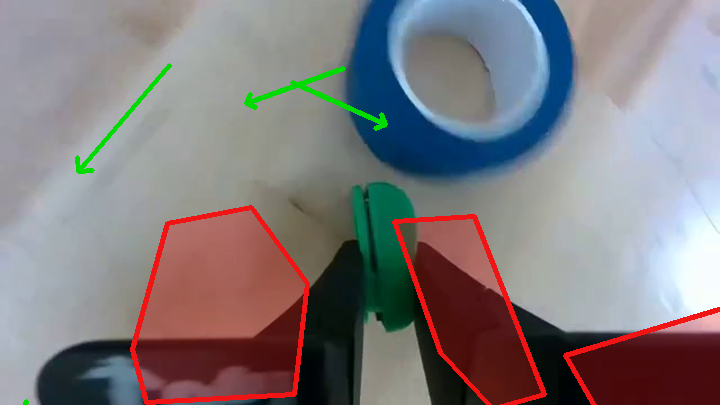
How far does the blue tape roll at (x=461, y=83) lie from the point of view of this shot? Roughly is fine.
11cm

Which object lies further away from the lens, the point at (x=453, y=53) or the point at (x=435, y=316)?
the point at (x=453, y=53)

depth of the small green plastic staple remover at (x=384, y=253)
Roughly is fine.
9cm

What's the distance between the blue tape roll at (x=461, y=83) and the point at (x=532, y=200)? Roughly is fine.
4cm

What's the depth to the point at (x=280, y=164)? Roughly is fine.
10cm

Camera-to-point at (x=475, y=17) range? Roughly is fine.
10cm

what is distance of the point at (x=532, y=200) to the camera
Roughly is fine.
11cm

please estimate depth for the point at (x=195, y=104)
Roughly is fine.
10cm

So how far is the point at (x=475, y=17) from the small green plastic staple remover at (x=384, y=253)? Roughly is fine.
7cm

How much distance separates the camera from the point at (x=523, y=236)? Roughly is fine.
11cm

